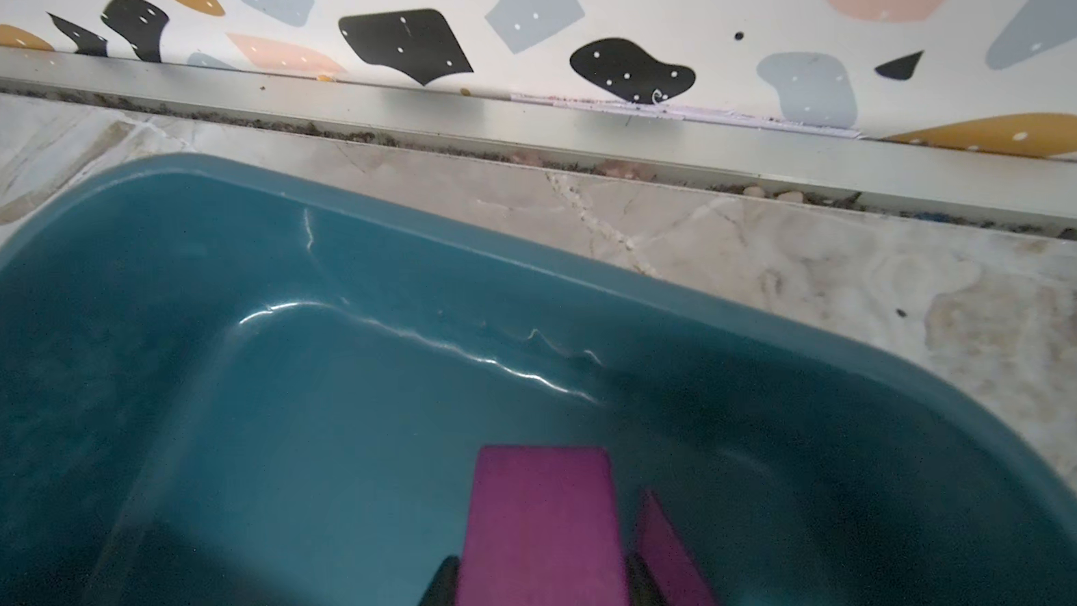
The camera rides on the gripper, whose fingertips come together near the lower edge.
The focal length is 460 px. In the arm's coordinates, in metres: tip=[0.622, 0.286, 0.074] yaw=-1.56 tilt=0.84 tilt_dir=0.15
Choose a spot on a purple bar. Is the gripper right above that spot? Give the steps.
Purple bar: pixel (535, 585)
Going straight down, the gripper lands at: (545, 579)
Error right in the picture: about 0.001 m
Error up in the picture: about 0.002 m
Picture right, in the arm's axes = (cos(yaw), sin(yaw)) = (cos(-1.56), sin(-1.56)) = (0.011, -1.000)
Picture up, in the arm's axes = (-sin(yaw), cos(yaw)) = (1.000, 0.011)
Move = error right * picture right + error up * picture up = 0.001 * (0.011, -1.000) + 0.002 * (1.000, 0.011) = (0.002, -0.001) m
Target = tip + move = (0.622, 0.286) + (0.002, -0.001) = (0.624, 0.285) m
Length of the move = sqrt(0.002^2 + (-0.001)^2) = 0.002 m
Lined up (within 0.02 m)? 0.002 < 0.02, so yes
